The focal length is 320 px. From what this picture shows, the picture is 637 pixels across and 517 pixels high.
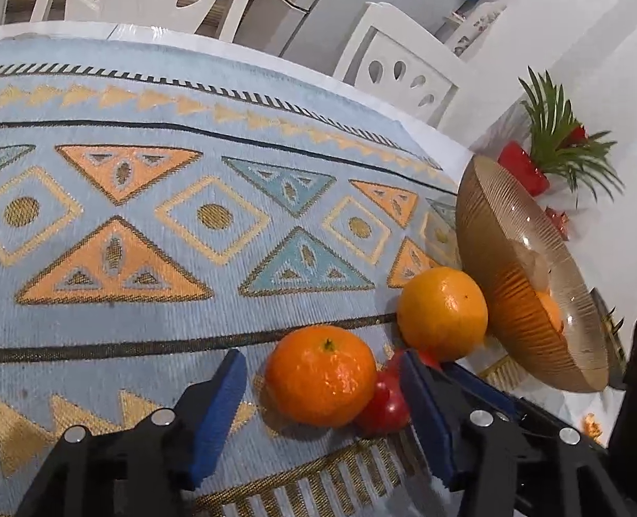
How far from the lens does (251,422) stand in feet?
0.362

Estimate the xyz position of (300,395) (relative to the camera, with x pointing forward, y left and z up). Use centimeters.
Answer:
(10.5, 0.6, -4.8)

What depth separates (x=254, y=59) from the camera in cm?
33.9

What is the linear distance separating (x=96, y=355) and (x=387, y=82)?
693 mm

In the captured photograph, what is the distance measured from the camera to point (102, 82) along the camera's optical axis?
15.7cm

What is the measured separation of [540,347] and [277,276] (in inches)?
7.14

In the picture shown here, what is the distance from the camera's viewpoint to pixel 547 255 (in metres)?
0.347

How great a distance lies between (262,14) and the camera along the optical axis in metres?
0.966

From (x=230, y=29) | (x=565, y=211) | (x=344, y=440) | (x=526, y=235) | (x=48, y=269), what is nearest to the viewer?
(x=48, y=269)

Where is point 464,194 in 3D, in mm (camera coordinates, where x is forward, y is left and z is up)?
(237, -118, 53)

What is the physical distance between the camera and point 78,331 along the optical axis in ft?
0.301

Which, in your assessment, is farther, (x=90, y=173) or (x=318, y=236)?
(x=318, y=236)

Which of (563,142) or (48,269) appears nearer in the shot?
(48,269)

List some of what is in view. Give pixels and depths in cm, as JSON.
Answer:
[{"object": "orange mandarin", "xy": [321, 383], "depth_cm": 10.5}, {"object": "red tomato", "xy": [385, 403], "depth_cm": 12.4}, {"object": "pale blue tablecloth", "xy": [166, 225], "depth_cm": 13.8}]

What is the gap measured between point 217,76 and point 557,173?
780 millimetres

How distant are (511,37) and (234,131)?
879mm

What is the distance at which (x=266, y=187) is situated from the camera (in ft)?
0.619

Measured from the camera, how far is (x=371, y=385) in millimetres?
115
